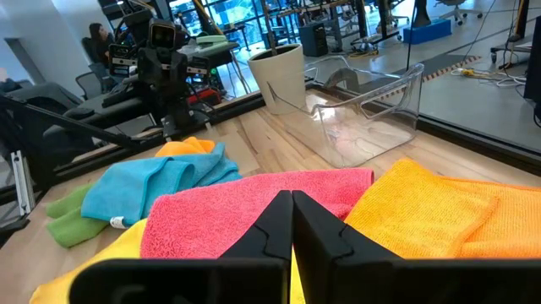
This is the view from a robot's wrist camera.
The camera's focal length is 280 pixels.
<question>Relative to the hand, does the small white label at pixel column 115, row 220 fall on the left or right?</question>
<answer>left</answer>
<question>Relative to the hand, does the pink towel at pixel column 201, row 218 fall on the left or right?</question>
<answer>left</answer>
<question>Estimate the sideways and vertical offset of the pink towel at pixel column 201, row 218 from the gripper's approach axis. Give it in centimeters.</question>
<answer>8.6 left, 11.7 down</answer>
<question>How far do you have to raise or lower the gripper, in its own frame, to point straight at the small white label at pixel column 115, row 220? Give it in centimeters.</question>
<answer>17.7 down</answer>
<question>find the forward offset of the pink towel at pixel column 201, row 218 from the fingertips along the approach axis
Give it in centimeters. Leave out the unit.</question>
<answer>16.1</answer>
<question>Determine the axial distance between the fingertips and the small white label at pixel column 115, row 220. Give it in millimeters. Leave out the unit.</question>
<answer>242</answer>
